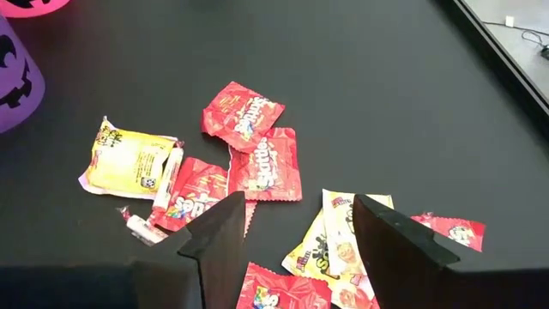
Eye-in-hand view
the red packet near (241, 114) physical width (inches) = 2.7
closer to viewer the red packet near (241, 114) vs the yellow Sour Patch packet near (305, 262) = yellow Sour Patch packet
